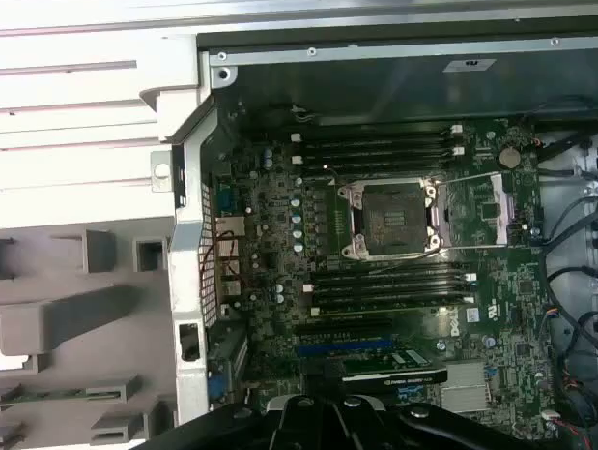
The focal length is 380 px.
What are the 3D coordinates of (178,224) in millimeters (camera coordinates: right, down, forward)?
(-69, -1, 220)

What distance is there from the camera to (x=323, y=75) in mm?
242

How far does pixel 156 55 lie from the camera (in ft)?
0.690

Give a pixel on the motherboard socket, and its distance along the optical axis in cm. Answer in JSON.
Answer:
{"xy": [391, 219], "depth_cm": 35.8}

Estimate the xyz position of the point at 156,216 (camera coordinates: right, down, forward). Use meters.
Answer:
(-0.140, -0.008, 0.375)

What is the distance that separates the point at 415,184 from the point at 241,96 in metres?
0.182

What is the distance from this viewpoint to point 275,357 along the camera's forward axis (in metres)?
0.351

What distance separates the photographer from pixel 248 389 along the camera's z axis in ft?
1.112

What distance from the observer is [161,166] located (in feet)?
0.732

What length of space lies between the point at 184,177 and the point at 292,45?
97 millimetres

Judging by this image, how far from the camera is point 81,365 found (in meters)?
0.359

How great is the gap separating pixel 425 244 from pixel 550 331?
148 mm

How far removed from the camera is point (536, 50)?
0.714 feet

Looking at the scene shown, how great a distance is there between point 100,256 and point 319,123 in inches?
9.30

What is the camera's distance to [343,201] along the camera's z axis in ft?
1.179

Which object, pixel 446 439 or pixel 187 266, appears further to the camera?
pixel 187 266

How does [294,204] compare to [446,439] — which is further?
[294,204]

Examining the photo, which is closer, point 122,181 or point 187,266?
point 187,266
